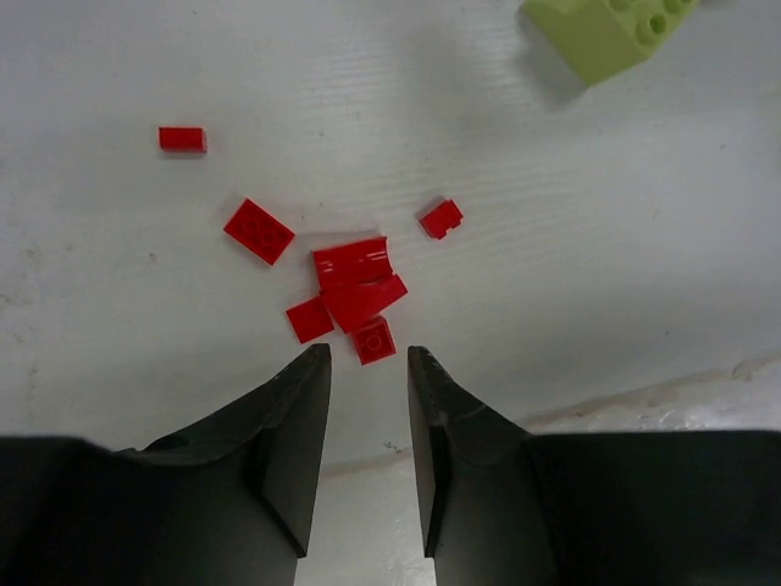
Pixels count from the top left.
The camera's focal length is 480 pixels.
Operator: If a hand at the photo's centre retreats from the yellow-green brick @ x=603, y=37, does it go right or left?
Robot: Left.
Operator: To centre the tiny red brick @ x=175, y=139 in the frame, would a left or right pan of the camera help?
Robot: Left.
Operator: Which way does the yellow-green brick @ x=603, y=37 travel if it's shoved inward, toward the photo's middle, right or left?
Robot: Left.
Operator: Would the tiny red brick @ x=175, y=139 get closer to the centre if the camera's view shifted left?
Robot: Yes.
